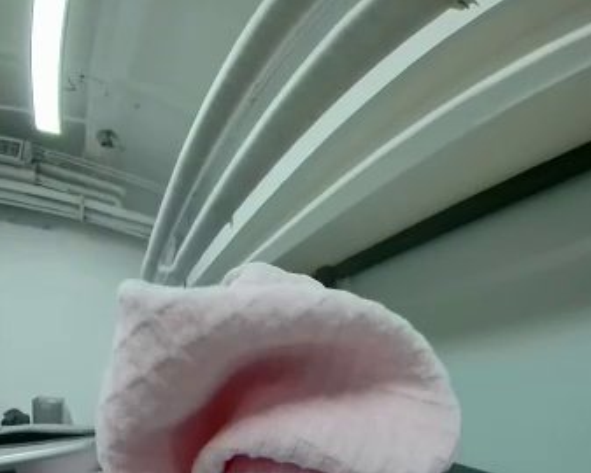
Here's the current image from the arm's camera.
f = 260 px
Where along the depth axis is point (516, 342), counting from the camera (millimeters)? It's roughly 625 mm from the lens.
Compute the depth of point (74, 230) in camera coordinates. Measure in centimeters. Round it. Looks like 242 cm.
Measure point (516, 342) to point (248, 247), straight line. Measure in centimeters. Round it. 140 cm
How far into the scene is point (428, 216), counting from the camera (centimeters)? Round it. The depth is 97 cm.
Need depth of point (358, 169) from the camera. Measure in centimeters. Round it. Approximately 98 cm.
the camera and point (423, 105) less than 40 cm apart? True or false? false
